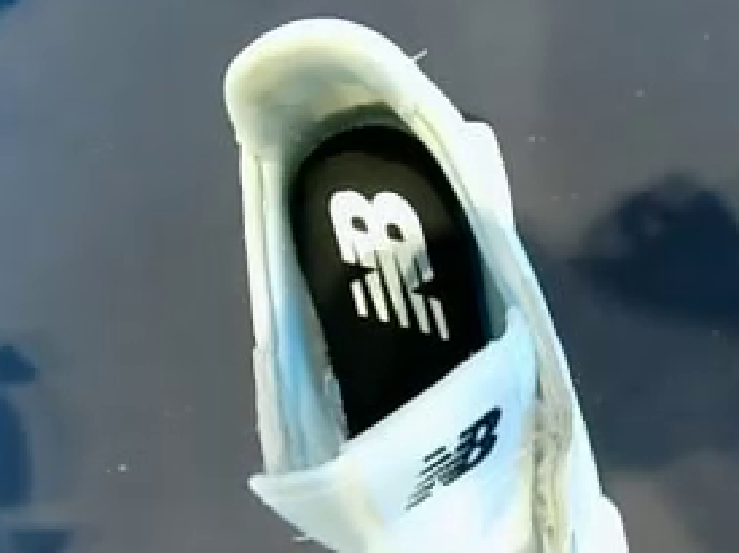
Estimate how far from the lens pixel 579,315 is.

8.7 inches

What's the additional depth of pixel 12,473 compared with pixel 587,132?

2.0 inches

Which is at less depth: pixel 149,140 or pixel 318,170?

pixel 318,170

For this image, determine the depth of pixel 686,52.

8.8 inches

how about pixel 544,170, is it farther than 6 inches from the camera
Yes or no?

yes

How far apart, point to point, are pixel 12,473 and pixel 686,52?

16.7 inches

